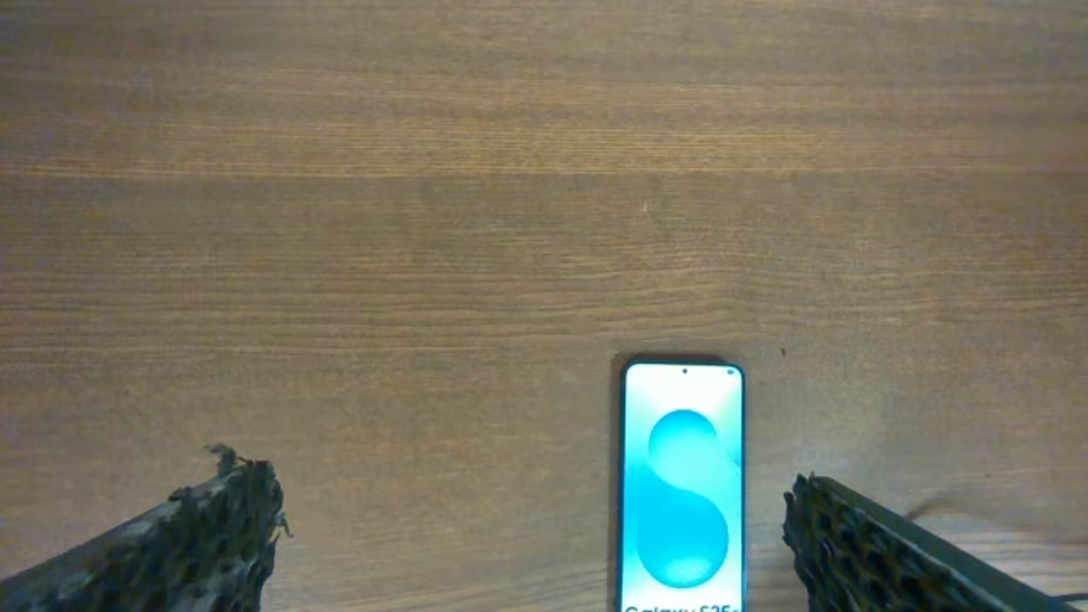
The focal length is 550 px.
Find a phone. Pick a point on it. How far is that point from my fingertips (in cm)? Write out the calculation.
Where the fingertips would meet: pixel (539, 502), depth ~ 9.5 cm
Phone: pixel (682, 396), depth ~ 33.0 cm
Ahead = object depth - fingertip depth = 33.0 - 9.5 = 23.5 cm
Right of the fingertips ~ 8.3 cm
Down from the fingertips ~ 2.0 cm
Distance = sqrt(ahead**2 + right**2 + down**2) = sqrt(23.5**2 + 8.3**2 + 2.0**2) = 25.0 cm
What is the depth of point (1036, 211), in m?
0.386
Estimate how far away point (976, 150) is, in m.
0.385
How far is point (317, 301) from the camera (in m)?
0.320
